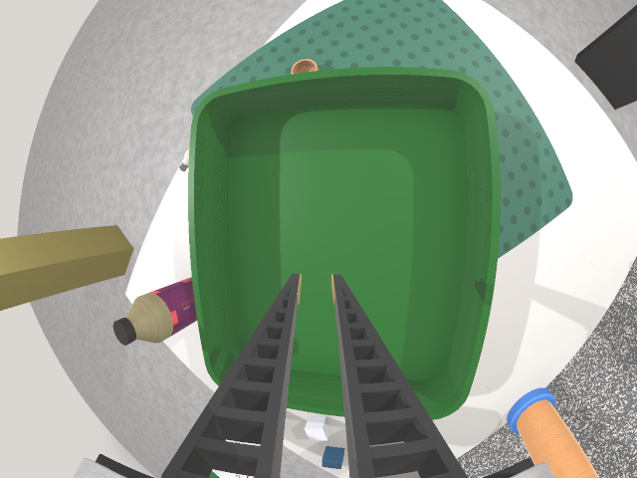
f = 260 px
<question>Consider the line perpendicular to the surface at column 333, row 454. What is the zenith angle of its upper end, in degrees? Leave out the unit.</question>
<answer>90</answer>
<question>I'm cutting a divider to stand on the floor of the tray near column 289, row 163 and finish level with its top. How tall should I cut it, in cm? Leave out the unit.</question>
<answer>7.1</answer>
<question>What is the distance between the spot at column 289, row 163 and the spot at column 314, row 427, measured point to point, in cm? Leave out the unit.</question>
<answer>37.5</answer>
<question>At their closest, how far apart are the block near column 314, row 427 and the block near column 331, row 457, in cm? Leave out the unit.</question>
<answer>4.8</answer>
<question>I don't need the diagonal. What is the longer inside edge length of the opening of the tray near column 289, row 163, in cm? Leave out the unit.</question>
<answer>34.8</answer>
